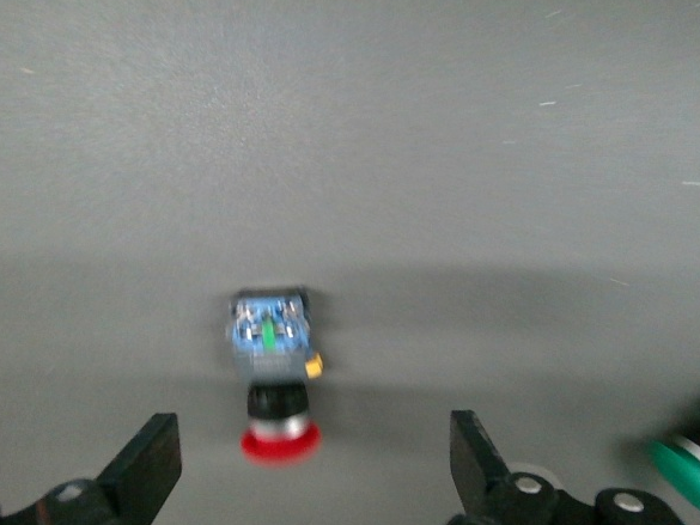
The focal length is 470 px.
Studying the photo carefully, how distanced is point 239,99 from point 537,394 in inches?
8.39

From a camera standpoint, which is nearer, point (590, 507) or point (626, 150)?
point (590, 507)

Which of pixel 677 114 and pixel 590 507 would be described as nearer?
pixel 590 507

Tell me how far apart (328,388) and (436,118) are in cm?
14.6

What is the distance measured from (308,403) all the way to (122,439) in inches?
4.18

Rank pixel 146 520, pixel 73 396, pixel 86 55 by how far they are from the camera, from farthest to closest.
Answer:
pixel 73 396 → pixel 86 55 → pixel 146 520

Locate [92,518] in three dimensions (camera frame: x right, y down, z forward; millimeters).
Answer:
(-53, 53, 94)

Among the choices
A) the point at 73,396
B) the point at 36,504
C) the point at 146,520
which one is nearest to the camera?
the point at 36,504

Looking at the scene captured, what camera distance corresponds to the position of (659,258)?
236 mm

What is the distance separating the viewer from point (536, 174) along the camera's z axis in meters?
0.227

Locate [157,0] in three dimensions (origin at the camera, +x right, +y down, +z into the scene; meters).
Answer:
(-0.088, -0.120, 0.211)

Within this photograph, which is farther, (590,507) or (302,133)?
(302,133)

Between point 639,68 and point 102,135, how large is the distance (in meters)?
0.258

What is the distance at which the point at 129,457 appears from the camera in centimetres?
12.0

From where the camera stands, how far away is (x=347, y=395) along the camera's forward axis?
244 millimetres

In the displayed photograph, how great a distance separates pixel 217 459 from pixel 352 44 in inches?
8.79

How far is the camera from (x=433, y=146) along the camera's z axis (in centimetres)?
22.4

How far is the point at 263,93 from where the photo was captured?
0.218 meters

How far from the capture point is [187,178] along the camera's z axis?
22.4cm

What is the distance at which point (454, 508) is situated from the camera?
0.839ft

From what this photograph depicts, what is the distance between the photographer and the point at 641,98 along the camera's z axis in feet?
0.730

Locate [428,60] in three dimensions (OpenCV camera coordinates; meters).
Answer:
(0.037, -0.095, 0.218)

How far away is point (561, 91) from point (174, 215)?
196mm
